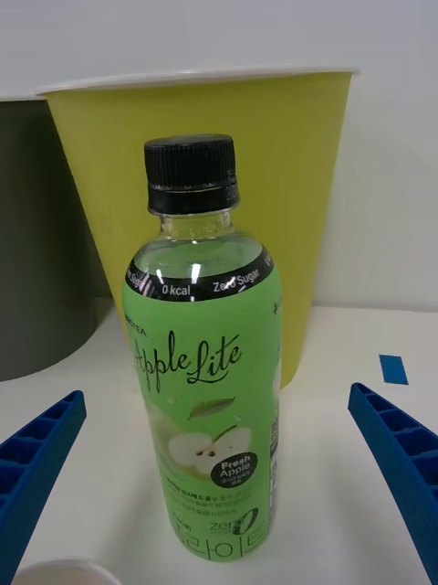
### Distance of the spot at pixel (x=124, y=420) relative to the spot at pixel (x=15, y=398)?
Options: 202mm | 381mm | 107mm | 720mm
107mm

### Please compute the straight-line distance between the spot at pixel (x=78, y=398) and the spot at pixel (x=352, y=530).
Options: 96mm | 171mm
171mm

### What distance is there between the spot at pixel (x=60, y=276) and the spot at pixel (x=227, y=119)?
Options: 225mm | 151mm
225mm

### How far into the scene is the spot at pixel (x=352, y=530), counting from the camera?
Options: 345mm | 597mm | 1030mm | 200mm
200mm

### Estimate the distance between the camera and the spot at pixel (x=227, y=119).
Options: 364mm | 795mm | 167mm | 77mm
167mm

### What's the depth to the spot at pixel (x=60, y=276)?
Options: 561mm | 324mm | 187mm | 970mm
324mm

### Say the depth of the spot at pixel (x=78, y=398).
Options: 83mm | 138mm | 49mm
138mm

